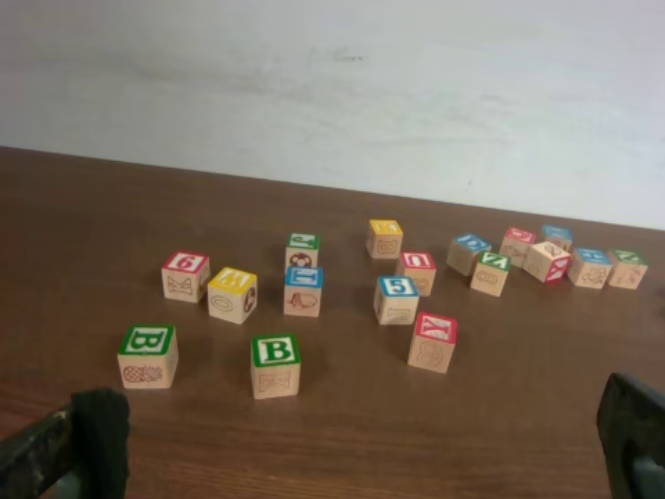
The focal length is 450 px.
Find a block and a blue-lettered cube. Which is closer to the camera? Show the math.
Block: pixel (147, 352), depth ≈ 28.3 cm
Blue-lettered cube: pixel (304, 279), depth ≈ 37.1 cm
Comparison: 28.3 < 37.1
Answer: block
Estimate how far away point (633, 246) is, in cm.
57.5
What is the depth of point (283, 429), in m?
0.28
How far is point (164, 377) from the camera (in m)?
0.29
